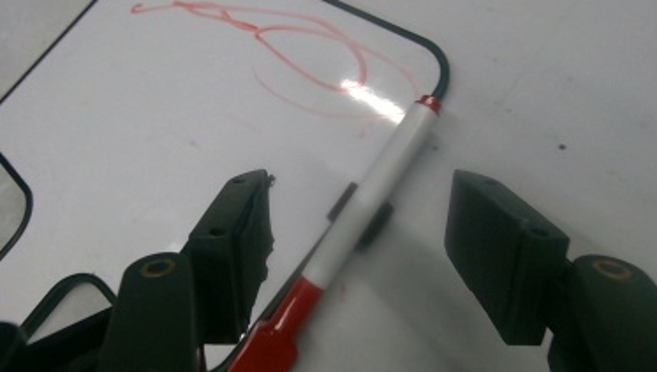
> The red cap located at 286,330 — depth? No need to be exact. Don't use digits.
one hundred twenty-six millimetres
> what's the real distance the red cap located at 286,330 to pixel 300,122
No need to be exact. Don't use digits.
eighty-one millimetres
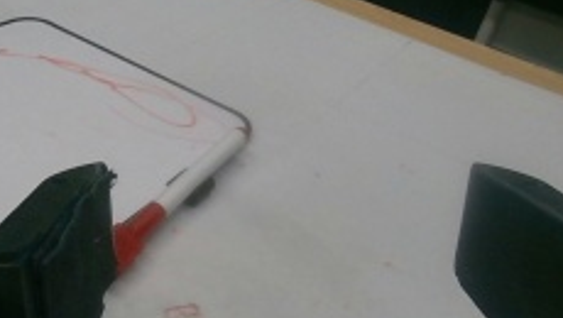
> The marker located at 179,189 — depth? No need to be exact. Don't use digits.
two hundred fifty-eight millimetres
> what's the real distance the marker located at 179,189 to pixel 517,13
No need to be exact. Don't use digits.
one thousand five hundred seventy-three millimetres
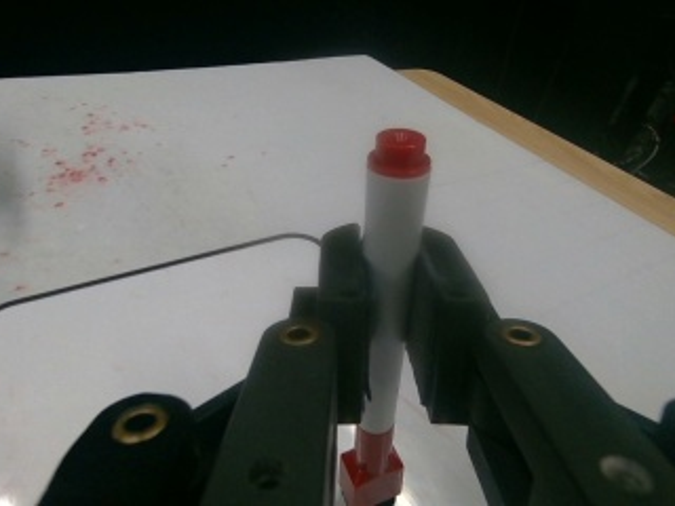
> The red-capped white marker located at 391,254 — depth? No need to be exact. Don't use digits.
eighty-eight millimetres
> what's the real distance the red-capped white marker located at 391,254 to pixel 412,108
No need to be exact. Don't use digits.
three hundred sixty-five millimetres
